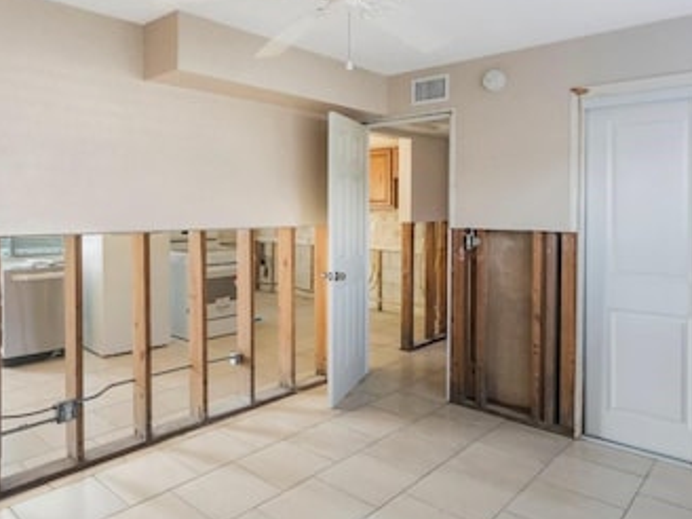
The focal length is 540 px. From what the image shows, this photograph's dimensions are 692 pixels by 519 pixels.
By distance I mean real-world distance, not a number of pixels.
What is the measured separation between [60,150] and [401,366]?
3.40m

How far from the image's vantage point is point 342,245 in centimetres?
402

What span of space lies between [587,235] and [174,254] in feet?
12.4

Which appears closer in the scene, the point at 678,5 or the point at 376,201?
the point at 678,5

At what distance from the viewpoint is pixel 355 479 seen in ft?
9.48

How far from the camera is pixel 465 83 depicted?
3.72 metres

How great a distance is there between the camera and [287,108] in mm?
3714

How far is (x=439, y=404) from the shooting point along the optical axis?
404cm

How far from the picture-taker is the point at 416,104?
156 inches

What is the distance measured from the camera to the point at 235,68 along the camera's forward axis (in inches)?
113

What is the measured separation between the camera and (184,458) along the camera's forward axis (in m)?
2.99

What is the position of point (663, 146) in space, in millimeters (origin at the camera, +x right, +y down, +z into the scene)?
(1738, -650, 3207)

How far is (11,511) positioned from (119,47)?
2.33m

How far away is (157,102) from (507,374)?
289 cm

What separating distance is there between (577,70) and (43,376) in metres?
4.47

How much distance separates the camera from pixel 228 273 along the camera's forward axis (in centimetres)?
569

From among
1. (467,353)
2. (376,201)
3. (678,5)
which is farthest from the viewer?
(376,201)

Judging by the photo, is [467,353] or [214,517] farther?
[467,353]

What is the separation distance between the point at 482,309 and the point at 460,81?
158cm

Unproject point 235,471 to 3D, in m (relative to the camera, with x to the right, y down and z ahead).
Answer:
(-0.61, 1.11, 2.88)

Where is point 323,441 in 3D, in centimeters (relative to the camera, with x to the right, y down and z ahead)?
(-16, 107, 331)

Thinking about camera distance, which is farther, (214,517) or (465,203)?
(465,203)

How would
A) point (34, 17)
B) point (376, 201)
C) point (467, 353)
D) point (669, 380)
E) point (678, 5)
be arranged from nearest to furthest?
1. point (34, 17)
2. point (678, 5)
3. point (669, 380)
4. point (467, 353)
5. point (376, 201)
